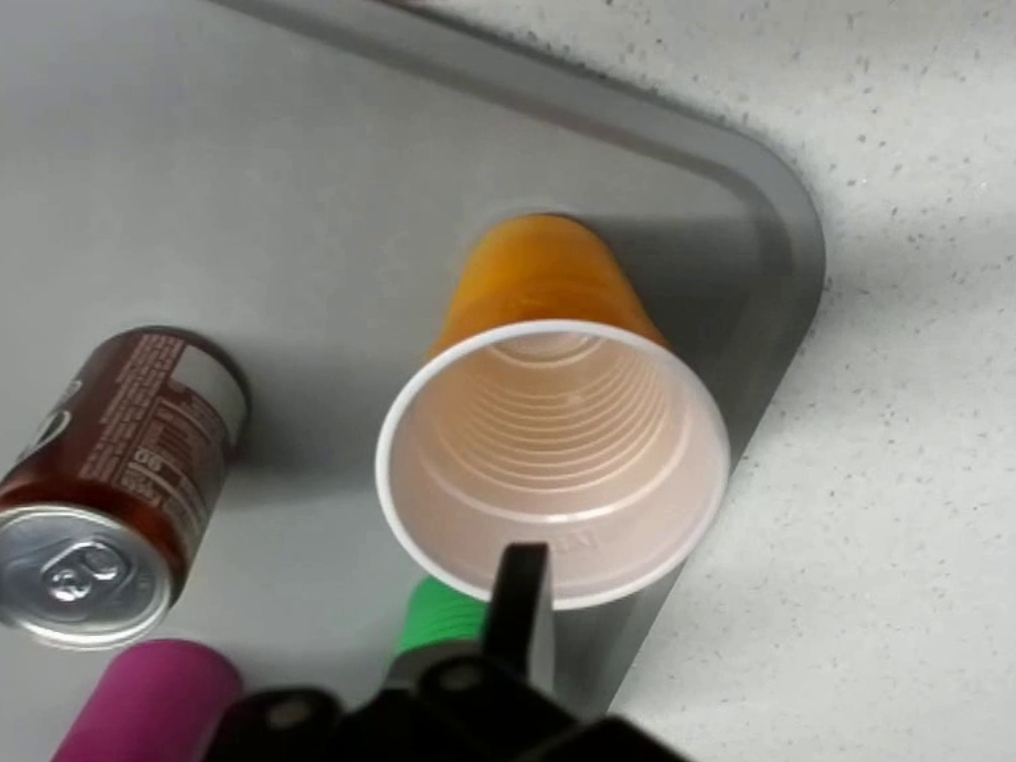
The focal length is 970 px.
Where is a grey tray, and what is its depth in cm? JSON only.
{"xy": [303, 106], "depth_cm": 30.7}
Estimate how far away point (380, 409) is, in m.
0.373
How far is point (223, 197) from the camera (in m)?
0.320
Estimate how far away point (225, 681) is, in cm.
43.0
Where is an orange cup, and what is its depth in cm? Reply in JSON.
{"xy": [549, 274], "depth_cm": 27.3}
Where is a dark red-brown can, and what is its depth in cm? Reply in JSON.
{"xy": [130, 453], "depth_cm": 28.3}
